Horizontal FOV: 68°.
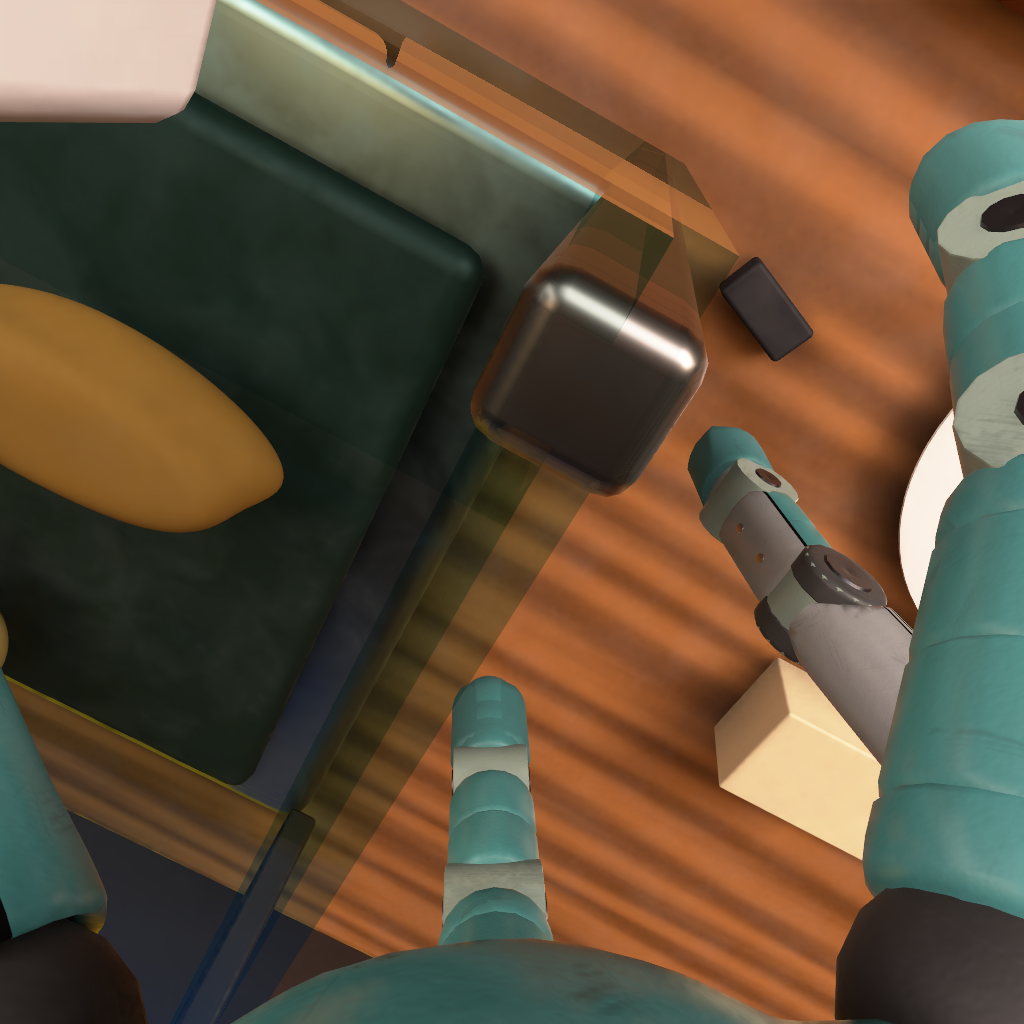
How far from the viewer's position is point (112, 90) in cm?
6.6

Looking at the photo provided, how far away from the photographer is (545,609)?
0.55m

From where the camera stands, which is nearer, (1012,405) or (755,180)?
(1012,405)

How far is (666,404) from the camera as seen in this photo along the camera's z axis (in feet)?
0.29

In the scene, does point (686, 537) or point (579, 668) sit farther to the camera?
point (579, 668)

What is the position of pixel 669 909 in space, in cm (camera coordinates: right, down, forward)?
(14.0, 35.3, 67.1)

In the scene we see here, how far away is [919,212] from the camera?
0.347ft

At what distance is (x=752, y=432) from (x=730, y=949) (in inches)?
19.48

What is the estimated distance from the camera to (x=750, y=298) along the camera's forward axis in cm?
40.9

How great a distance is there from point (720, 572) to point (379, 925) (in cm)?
52.3

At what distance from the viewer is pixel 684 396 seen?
88mm

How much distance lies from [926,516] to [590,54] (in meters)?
0.32

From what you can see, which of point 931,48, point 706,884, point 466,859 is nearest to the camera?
point 466,859

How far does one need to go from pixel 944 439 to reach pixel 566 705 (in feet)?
1.05

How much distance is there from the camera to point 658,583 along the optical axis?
0.52m

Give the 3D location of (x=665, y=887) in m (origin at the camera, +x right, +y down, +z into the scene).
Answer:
(0.134, 0.327, 0.659)

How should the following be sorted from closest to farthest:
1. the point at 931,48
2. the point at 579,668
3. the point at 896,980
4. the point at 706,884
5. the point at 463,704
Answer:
1. the point at 896,980
2. the point at 463,704
3. the point at 931,48
4. the point at 579,668
5. the point at 706,884

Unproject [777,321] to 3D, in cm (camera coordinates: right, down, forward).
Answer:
(14.5, -10.4, 41.2)

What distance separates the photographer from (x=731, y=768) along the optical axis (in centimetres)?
51.4

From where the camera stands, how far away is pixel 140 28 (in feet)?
0.21

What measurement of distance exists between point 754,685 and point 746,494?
0.42 metres

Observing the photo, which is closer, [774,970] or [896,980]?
[896,980]

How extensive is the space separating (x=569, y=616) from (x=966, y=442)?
0.48m
